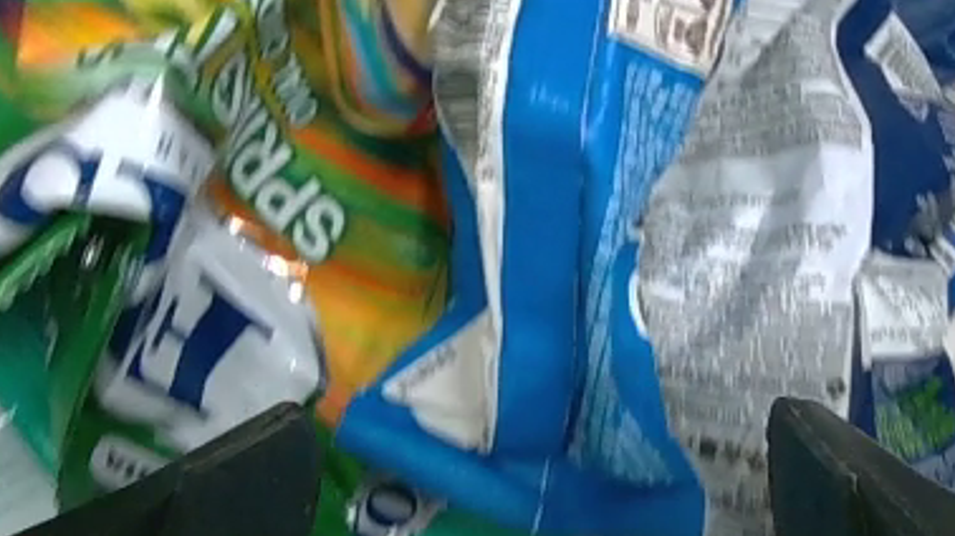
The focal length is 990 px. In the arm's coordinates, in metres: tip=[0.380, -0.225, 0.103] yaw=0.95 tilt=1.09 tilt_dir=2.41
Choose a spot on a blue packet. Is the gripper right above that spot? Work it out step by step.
Blue packet: pixel (529, 413)
Where the gripper would land: (527, 427)
Error right in the picture ≈ 0.000 m
Error up in the picture ≈ 0.003 m
Picture right, in the arm's axes = (cos(yaw), sin(yaw)) = (cos(0.95), sin(0.95)) = (0.582, 0.813)
Picture up, in the arm's axes = (-sin(yaw), cos(yaw)) = (-0.813, 0.582)
Move = error right × picture right + error up × picture up = 0.000 × (0.582, 0.813) + 0.003 × (-0.813, 0.582) = (-0.002, 0.002) m
Target = tip + move = (0.380, -0.225) + (-0.002, 0.002) = (0.378, -0.223) m
Length of the move = √((-0.002)² + 0.002²) = 0.003 m
Lined up (within 0.02 m)? 0.003 < 0.02, so yes
